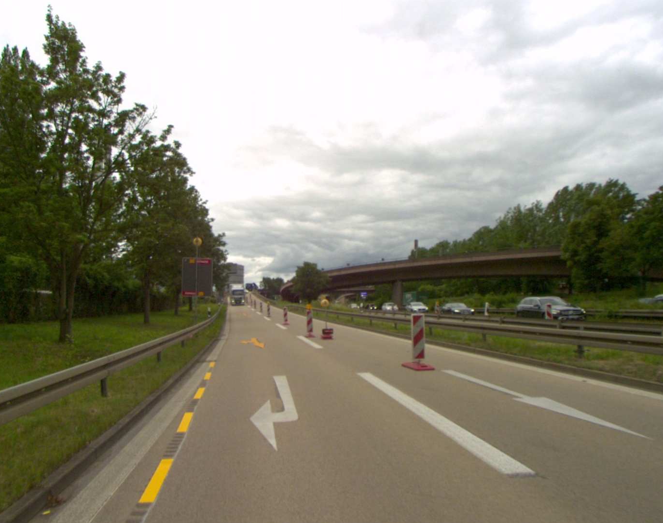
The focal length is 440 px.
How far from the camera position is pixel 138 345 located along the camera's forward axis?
15405 mm

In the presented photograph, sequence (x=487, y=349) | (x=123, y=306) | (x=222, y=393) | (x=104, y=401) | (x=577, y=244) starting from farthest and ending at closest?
(x=577, y=244)
(x=123, y=306)
(x=487, y=349)
(x=222, y=393)
(x=104, y=401)

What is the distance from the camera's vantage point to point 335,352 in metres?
14.7

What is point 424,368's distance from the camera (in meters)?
10.7

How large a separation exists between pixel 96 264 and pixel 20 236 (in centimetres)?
1497

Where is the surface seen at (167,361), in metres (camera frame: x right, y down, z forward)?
(-4.50, 2.71, 11.13)

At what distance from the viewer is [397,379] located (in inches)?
376

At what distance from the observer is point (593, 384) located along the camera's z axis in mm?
8937

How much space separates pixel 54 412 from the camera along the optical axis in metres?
4.32

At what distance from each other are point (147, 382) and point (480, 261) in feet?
230

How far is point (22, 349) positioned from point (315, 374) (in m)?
8.45

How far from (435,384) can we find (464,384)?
564 millimetres

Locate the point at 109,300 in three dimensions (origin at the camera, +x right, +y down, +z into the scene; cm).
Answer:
(-1686, 290, 3072)

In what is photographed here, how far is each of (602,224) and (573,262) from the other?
5289 millimetres

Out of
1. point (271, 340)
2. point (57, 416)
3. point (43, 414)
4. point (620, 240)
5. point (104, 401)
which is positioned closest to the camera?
point (43, 414)

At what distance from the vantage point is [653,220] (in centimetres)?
4927

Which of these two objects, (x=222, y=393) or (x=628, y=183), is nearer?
(x=222, y=393)

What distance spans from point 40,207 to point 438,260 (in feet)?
217

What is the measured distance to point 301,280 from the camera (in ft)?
235

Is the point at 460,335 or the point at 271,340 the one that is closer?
the point at 460,335

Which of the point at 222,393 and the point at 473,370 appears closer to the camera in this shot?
the point at 222,393

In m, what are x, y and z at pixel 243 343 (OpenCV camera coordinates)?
(-4.00, 3.64, 18.71)

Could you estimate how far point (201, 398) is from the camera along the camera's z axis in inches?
312
